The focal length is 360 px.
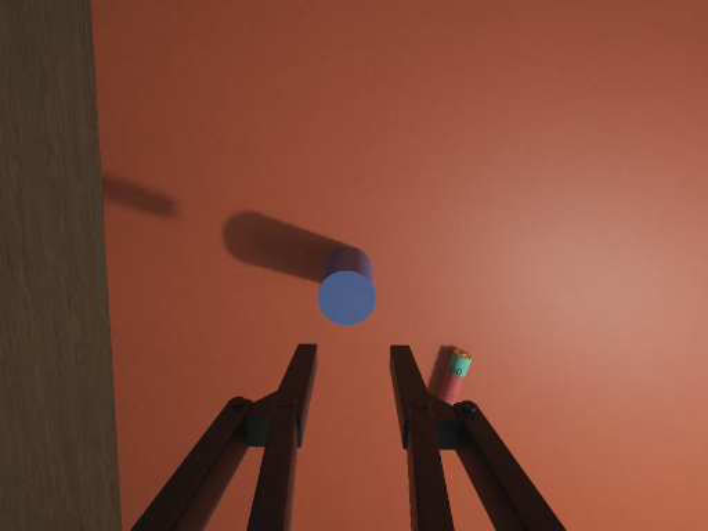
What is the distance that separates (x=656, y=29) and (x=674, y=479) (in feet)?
1.169

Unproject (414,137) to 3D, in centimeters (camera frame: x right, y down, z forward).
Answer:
(4.0, -8.5, 23.8)

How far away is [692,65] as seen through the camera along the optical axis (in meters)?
0.224

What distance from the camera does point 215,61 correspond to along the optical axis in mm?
227

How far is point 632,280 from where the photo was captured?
26.4 centimetres

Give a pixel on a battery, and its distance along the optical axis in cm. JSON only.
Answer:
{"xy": [455, 376], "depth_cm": 27.2}

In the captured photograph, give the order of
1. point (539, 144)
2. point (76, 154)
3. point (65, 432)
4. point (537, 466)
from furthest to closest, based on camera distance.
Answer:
point (65, 432)
point (76, 154)
point (537, 466)
point (539, 144)

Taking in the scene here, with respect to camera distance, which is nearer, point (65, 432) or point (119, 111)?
point (119, 111)

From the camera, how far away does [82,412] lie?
114.3cm

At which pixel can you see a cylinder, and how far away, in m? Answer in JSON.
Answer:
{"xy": [347, 286], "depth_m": 0.204}

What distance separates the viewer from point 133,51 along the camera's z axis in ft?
0.740

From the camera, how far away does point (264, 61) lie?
0.742 feet

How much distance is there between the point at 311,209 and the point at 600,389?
27.0cm

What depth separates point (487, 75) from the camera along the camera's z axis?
22.7 cm

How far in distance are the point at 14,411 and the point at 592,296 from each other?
1597 millimetres

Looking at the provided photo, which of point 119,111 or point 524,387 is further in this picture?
point 524,387

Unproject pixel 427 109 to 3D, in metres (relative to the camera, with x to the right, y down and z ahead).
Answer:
(0.048, -0.101, 0.233)

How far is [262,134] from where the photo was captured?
23.8 centimetres

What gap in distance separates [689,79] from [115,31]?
36.0cm
